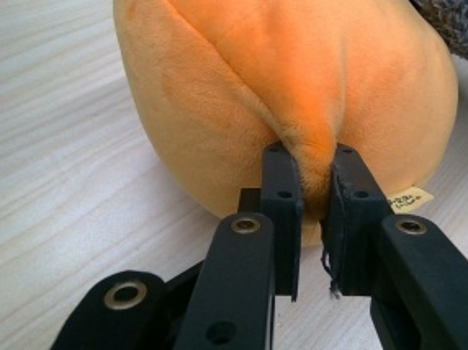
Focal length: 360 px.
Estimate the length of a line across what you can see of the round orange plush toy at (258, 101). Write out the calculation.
True span ≈ 11.5 cm
Endpoints: (135, 101), (457, 101)
Span in pixels = 457 - 135 = 322 px
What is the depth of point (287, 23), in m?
0.107
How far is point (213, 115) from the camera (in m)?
0.096
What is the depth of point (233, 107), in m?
0.095
